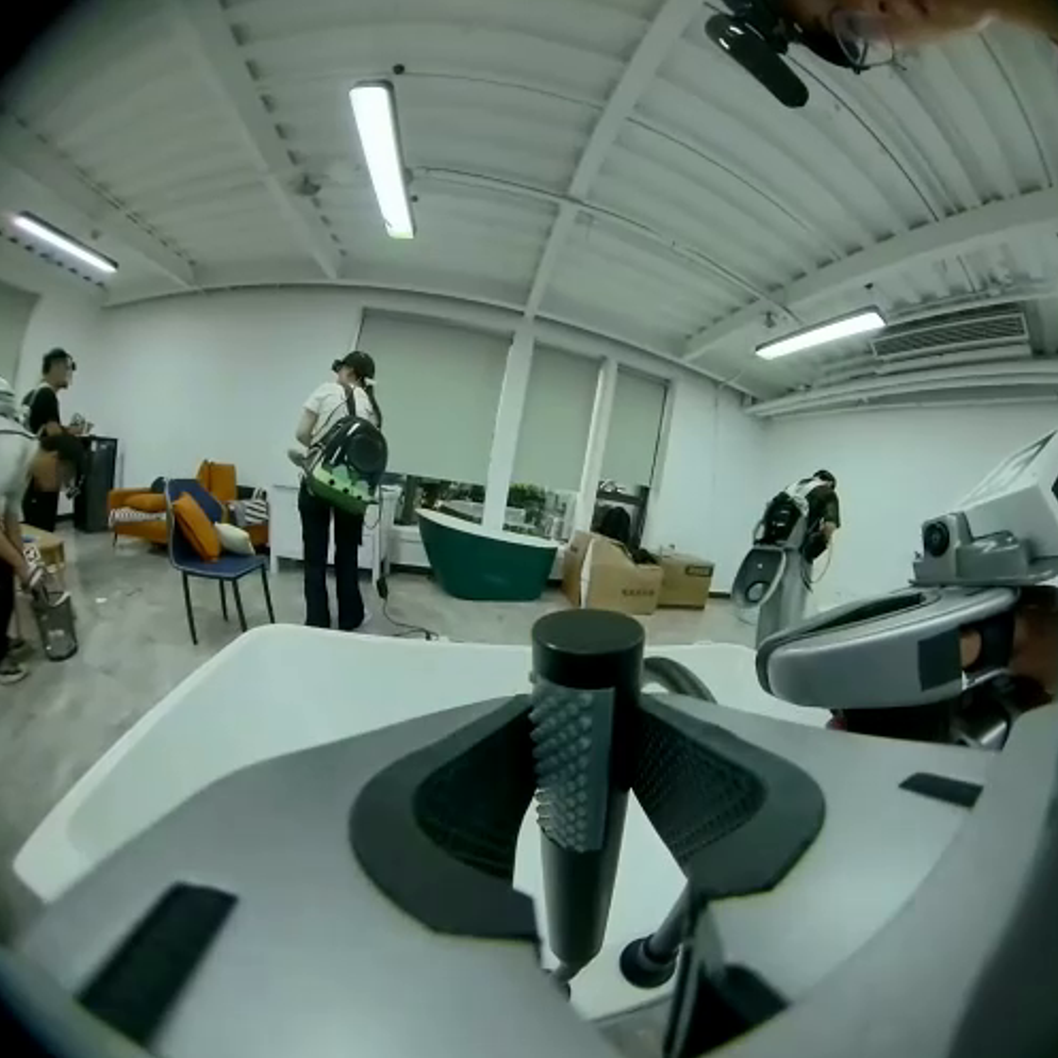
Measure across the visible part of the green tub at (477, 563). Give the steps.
Real span ≈ 98.6 cm
Opposite edges: (424, 549), (546, 580)
Span in pixels = √((546 − 424)² + (580 − 549)²) = 126 px
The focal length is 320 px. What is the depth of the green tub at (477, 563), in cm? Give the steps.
Depth = focal length × real span / span in pixels = 320 × 98.6 / 126 = 250.4 cm
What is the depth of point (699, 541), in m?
3.721
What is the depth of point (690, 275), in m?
1.945
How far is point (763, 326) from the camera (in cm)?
206.8
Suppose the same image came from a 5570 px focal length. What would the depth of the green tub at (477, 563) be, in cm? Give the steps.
Depth = focal length × real span / span in pixels = 5570 × 98.6 / 126 = 4358.7 cm
